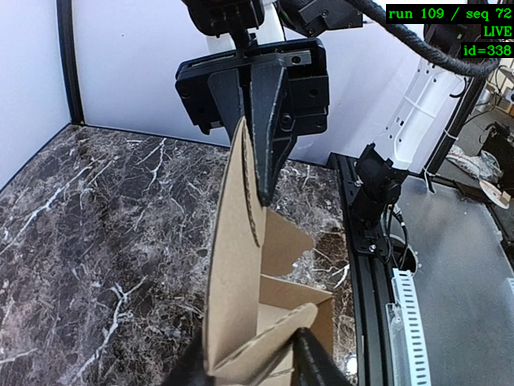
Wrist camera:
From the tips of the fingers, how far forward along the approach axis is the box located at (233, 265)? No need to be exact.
1 cm
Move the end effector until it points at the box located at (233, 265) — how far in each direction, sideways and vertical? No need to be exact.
Left: 1 cm / up: 3 cm
